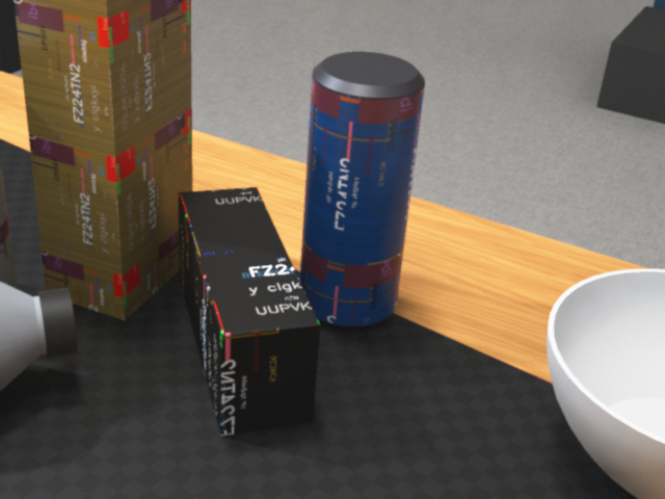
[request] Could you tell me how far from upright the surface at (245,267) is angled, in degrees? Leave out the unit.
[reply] 90
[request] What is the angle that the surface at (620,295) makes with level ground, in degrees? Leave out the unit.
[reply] 76
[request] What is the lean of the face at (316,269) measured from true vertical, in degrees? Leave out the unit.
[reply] 0
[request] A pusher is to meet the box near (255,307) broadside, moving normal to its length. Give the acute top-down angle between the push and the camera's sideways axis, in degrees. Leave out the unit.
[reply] 19
